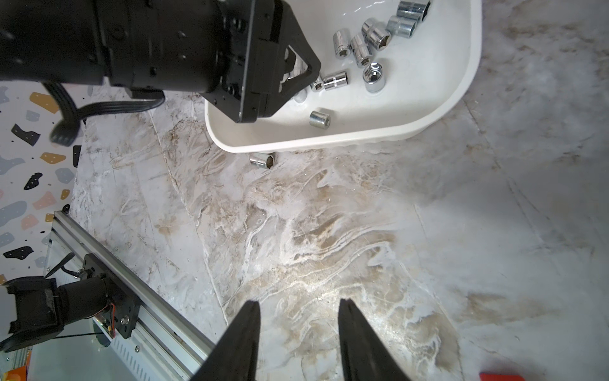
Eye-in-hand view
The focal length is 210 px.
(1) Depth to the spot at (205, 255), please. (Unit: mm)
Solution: Around 315 millimetres
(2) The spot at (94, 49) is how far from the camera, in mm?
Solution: Around 92 millimetres
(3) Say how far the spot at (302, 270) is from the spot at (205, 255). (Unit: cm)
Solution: Around 15.7 centimetres
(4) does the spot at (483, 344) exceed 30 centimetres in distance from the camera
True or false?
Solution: False
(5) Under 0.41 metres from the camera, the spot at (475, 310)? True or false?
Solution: True
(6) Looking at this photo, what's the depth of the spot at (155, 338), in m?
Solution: Around 0.353 metres
